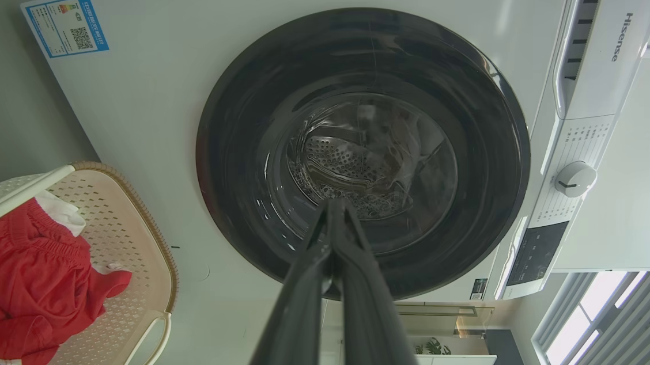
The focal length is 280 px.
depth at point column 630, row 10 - 32 centimeters
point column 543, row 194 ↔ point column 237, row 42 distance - 54 centimeters
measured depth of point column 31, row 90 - 43 centimeters
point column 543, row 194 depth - 46 centimeters
